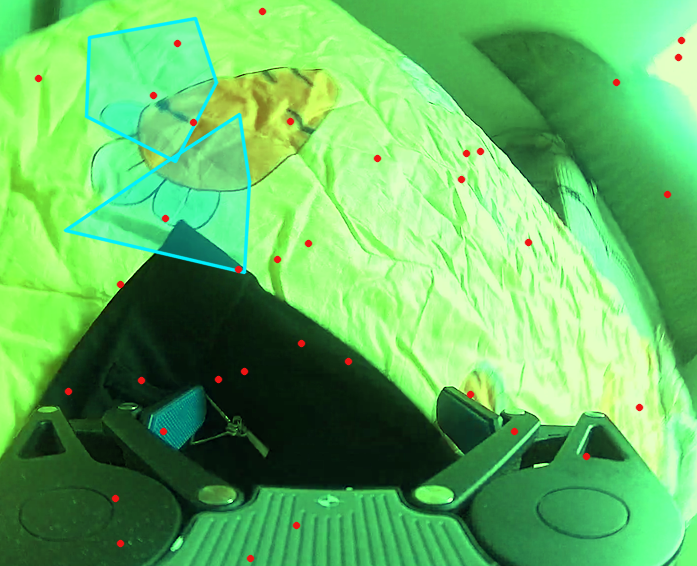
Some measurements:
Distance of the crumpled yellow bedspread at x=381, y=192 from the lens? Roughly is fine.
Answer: 29 centimeters
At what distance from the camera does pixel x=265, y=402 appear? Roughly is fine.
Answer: 16 centimeters
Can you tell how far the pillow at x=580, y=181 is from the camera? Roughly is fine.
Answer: 92 centimeters
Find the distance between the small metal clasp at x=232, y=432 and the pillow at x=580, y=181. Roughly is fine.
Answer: 114 centimeters
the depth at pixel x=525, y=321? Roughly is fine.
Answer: 35 centimeters
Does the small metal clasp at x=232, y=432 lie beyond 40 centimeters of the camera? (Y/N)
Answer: N
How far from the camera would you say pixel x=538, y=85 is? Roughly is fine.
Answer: 96 centimeters
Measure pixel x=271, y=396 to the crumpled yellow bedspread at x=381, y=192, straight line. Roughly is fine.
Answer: 18 centimeters
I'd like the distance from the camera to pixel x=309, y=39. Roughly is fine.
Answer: 32 centimeters
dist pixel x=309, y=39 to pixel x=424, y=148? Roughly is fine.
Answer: 17 centimeters
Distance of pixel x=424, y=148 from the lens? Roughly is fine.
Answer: 36 centimeters
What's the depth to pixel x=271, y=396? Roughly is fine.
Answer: 17 centimeters
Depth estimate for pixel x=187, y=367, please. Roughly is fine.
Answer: 15 centimeters
